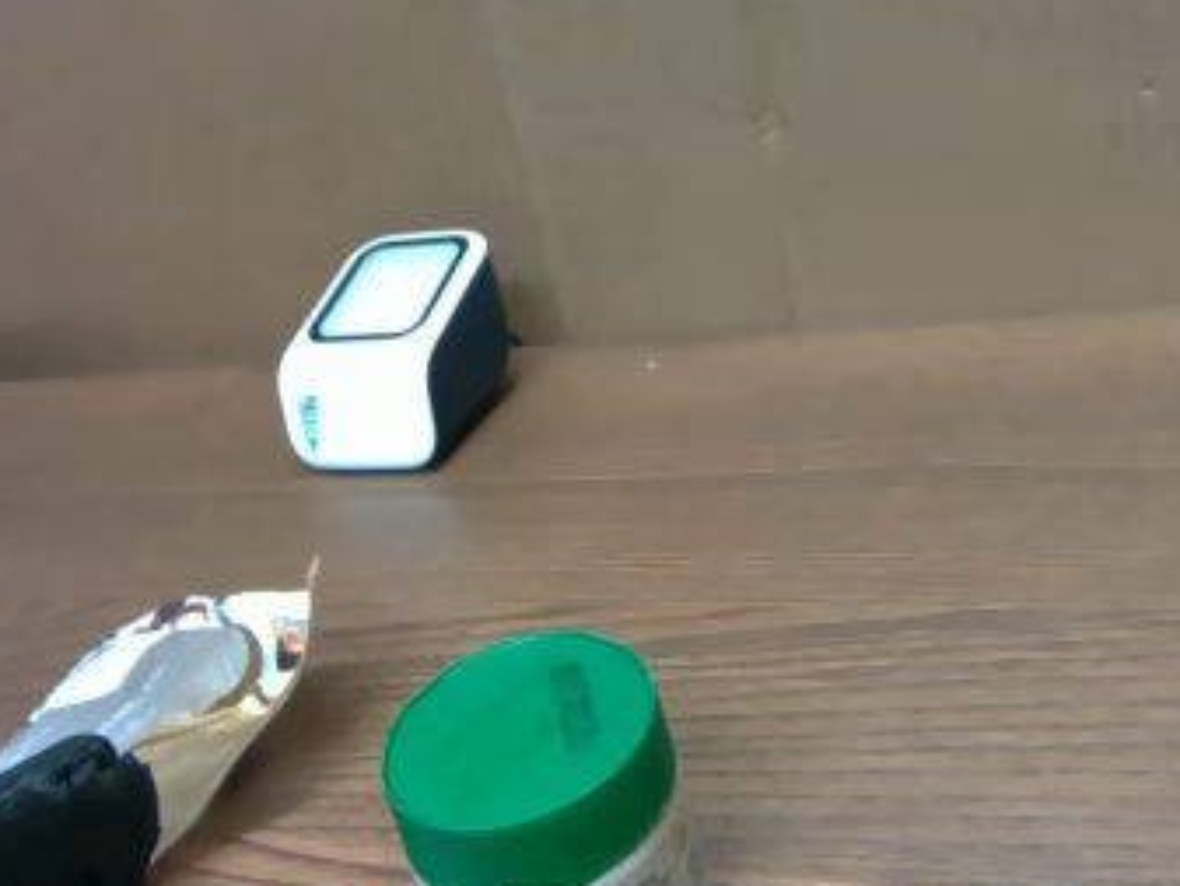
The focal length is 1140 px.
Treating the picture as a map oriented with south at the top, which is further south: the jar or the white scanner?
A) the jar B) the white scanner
B
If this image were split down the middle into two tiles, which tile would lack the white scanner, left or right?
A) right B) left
A
